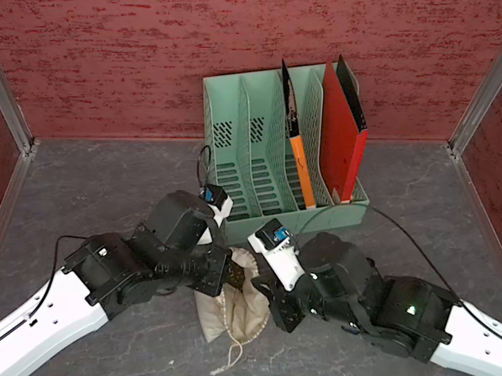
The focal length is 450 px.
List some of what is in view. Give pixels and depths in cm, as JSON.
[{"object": "orange folder", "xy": [288, 89], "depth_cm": 90.7}]
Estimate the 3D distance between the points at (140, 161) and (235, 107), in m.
0.310
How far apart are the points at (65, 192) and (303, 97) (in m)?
0.627
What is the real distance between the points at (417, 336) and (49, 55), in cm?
97.0
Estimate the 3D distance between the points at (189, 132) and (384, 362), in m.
0.739
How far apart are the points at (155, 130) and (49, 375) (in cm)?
66.0
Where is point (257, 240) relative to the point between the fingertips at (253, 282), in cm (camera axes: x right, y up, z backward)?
-0.1, 7.7, 9.3
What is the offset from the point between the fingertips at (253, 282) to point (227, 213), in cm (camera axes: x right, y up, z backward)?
-4.2, 11.2, 5.4
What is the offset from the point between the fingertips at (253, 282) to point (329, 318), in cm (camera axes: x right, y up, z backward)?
8.6, -1.5, 13.9
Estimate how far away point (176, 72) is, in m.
1.094
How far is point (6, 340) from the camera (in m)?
0.432
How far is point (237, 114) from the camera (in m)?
1.064
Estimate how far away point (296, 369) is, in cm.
86.0
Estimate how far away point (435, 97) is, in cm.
116.4
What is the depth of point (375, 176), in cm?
116.2
